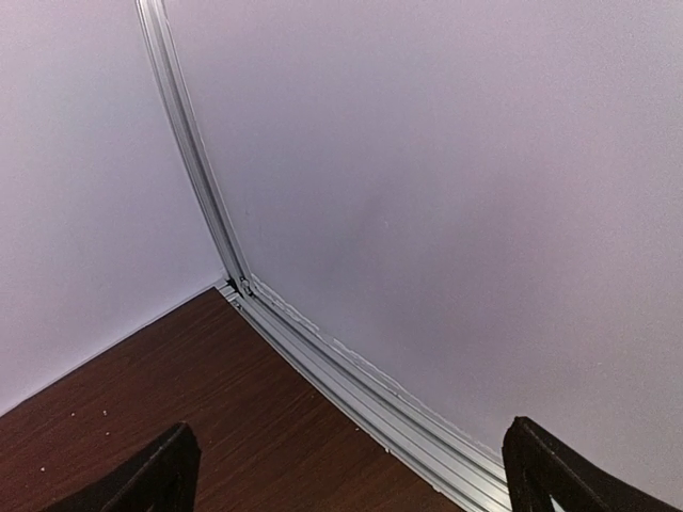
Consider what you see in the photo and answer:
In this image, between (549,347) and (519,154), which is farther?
(549,347)

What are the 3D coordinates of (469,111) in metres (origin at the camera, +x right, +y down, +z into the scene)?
(0.059, -0.069, 0.159)

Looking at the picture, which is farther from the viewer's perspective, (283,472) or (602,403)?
(283,472)

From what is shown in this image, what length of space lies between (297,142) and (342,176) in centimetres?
5.6

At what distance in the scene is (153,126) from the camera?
0.435m

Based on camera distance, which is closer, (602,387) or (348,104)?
(602,387)

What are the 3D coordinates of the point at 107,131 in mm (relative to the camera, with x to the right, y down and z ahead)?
(-323, -165, 395)

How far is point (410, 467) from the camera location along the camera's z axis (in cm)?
24.1

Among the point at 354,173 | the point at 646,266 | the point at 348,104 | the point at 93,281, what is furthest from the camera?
the point at 93,281

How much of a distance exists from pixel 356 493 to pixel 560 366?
0.563 feet

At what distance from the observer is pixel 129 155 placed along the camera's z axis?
424 millimetres

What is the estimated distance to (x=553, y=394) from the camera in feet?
0.621

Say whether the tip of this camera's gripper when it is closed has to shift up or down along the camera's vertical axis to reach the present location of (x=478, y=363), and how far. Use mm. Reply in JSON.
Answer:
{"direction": "down", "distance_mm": 22}

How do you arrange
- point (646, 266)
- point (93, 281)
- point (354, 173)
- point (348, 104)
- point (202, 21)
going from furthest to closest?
point (93, 281) → point (202, 21) → point (354, 173) → point (348, 104) → point (646, 266)

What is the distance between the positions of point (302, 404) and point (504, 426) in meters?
0.179

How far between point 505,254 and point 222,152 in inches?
14.19

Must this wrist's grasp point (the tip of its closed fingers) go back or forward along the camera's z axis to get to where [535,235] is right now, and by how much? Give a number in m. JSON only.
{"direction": "forward", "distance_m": 0.070}

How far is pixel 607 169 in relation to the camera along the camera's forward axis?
0.119m

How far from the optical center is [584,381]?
16.7 centimetres

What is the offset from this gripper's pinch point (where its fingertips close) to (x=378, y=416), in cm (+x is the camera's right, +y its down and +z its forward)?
(2.6, 8.9, 20.4)

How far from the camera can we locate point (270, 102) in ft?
0.946

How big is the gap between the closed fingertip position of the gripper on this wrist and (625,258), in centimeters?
13.7

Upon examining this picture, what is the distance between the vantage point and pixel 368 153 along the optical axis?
0.748 feet

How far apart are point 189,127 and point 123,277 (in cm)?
23.6

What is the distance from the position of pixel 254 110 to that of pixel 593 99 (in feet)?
0.930

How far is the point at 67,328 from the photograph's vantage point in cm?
41.4

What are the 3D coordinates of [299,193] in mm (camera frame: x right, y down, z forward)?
(-43, -54, 321)
